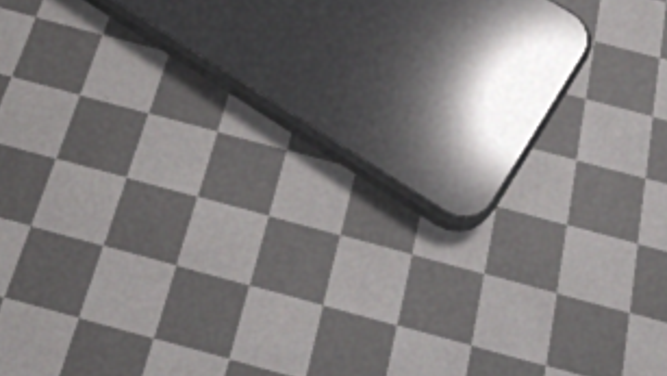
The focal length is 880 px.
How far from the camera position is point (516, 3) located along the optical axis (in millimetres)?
240

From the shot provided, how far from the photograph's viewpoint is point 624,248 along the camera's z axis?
229 millimetres

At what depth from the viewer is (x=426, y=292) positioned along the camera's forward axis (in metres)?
0.218

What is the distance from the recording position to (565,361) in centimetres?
21.7

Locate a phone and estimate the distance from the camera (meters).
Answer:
(309, 3), 0.232 meters

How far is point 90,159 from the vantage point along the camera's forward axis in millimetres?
218

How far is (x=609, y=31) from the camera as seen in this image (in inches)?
9.89

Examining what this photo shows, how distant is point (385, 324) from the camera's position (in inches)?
8.41
